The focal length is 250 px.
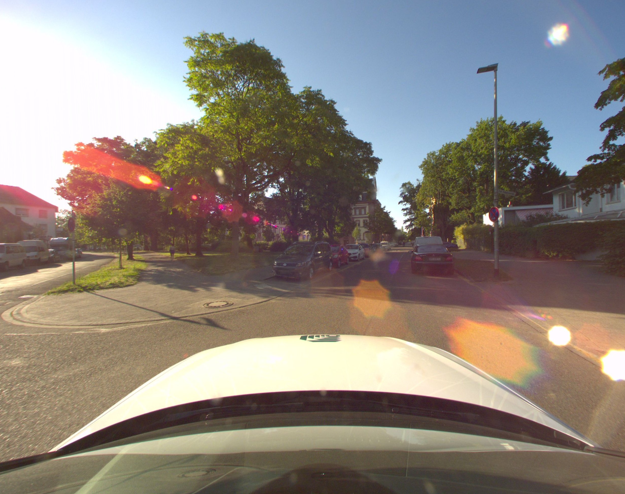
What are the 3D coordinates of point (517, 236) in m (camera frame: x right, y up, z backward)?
(16.96, 0.85, -19.95)

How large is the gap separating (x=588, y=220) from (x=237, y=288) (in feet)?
68.7

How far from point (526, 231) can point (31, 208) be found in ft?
299

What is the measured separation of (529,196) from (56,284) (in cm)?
5845

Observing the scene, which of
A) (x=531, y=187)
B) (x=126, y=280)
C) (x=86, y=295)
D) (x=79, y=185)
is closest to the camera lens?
(x=86, y=295)

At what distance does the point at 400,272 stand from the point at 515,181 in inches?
1894

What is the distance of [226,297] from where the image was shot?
7.49 metres

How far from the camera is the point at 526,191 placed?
135 ft

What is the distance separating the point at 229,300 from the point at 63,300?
5.60 meters

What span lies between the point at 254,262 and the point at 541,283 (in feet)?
48.7

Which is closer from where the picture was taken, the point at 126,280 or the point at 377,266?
the point at 126,280

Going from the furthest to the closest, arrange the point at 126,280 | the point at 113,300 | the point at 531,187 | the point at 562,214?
the point at 531,187, the point at 562,214, the point at 126,280, the point at 113,300

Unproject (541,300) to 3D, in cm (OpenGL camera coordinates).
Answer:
(573, -131, -607)

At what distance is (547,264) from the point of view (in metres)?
13.8

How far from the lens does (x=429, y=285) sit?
27.7 ft

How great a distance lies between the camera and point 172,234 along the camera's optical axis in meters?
46.3

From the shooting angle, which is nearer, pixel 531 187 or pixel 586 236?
pixel 586 236

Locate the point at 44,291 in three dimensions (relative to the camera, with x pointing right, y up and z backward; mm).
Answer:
(-10654, -1734, -9966)

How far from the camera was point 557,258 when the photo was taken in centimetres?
1602

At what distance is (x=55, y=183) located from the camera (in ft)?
107

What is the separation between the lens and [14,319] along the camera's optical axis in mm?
6106

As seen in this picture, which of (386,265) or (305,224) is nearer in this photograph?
(386,265)

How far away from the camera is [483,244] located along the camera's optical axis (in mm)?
27991
